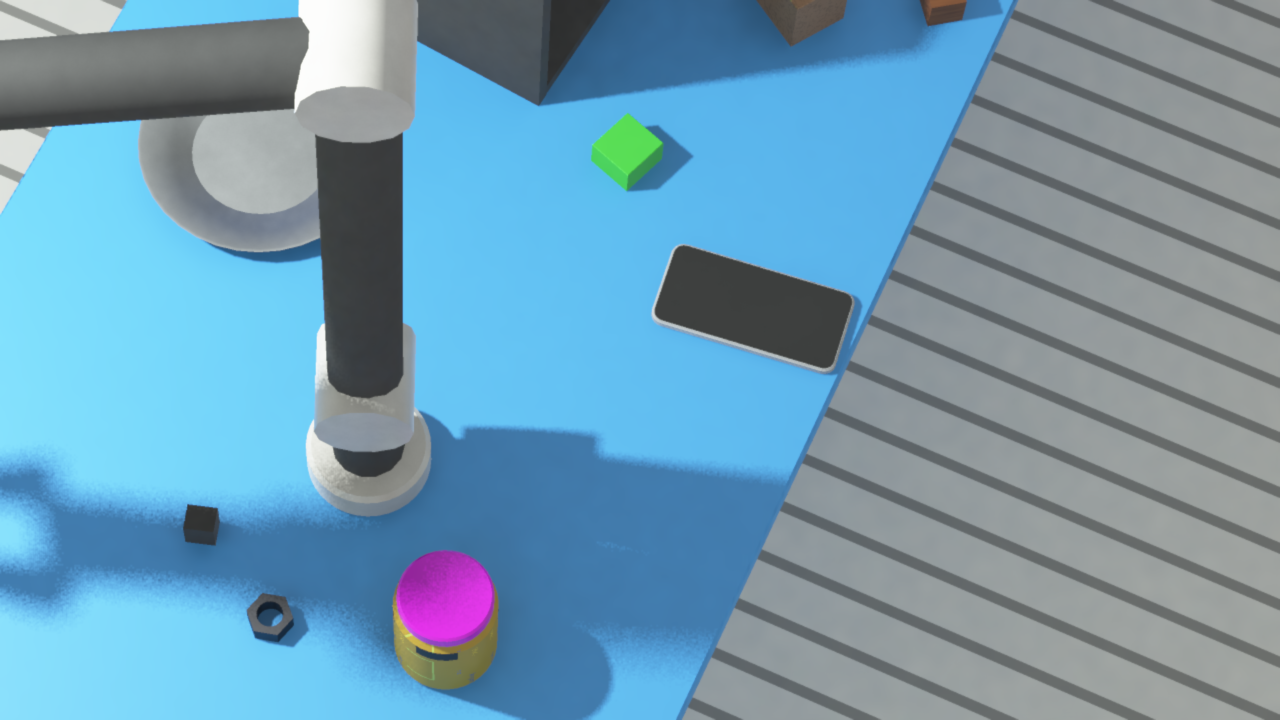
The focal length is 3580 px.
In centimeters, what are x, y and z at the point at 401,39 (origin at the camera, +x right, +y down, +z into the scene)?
(-14.9, -20.1, 224.5)

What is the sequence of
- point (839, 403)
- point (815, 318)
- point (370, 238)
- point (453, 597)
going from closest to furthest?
point (370, 238) → point (453, 597) → point (815, 318) → point (839, 403)

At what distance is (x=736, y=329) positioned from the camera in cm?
291.3

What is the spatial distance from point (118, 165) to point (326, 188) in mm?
614

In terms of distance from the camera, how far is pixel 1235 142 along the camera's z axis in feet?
12.86

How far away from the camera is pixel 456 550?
2.83m

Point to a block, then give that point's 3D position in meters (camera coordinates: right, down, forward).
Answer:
(627,151), at (-0.010, -0.172, 2.952)

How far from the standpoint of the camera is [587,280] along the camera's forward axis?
2.93 m

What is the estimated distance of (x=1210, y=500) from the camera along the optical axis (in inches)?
147.28

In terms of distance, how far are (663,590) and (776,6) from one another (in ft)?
1.72

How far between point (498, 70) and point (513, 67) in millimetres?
23

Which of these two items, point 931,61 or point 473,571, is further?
point 931,61

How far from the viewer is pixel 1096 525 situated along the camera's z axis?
146.58 inches

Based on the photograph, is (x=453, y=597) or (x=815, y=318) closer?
(x=453, y=597)

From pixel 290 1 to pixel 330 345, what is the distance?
0.51 meters

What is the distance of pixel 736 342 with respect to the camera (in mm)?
2908

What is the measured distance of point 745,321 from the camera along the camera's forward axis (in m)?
2.92

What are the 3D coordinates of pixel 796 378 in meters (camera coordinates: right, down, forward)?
(0.127, 0.015, 2.906)
